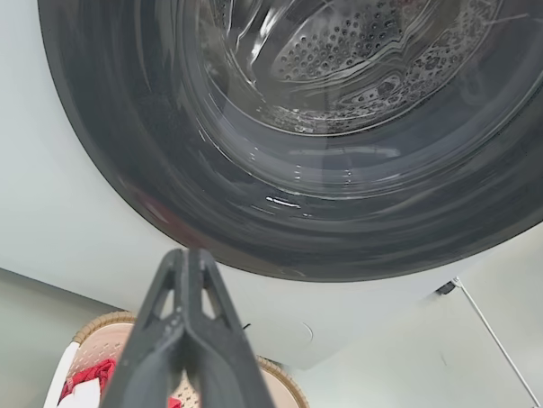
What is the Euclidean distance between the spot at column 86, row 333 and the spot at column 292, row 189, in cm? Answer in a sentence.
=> distance from the spot at column 86, row 333 to the spot at column 292, row 189 is roughly 25.5 centimeters
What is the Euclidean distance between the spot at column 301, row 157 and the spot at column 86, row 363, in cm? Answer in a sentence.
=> distance from the spot at column 301, row 157 to the spot at column 86, row 363 is roughly 31.3 centimeters
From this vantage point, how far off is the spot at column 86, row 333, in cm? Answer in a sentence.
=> In camera coordinates, the spot at column 86, row 333 has a depth of 41.0 centimeters.
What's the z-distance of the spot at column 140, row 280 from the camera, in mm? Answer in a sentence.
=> In this image, the depth of the spot at column 140, row 280 is roughly 539 millimeters.
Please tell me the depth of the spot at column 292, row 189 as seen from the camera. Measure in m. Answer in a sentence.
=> Looking through the camera, the spot at column 292, row 189 is about 0.455 meters away.
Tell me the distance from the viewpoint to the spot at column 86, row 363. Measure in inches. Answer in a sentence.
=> The distance between the lens and the spot at column 86, row 363 is 17.0 inches.
